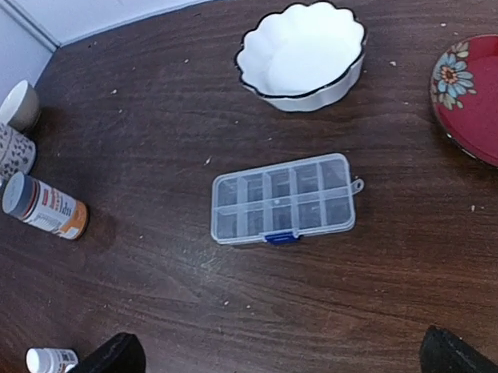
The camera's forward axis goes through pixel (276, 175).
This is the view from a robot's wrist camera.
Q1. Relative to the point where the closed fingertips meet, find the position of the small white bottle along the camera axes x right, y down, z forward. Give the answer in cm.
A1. [-25.1, 15.2, 18.3]

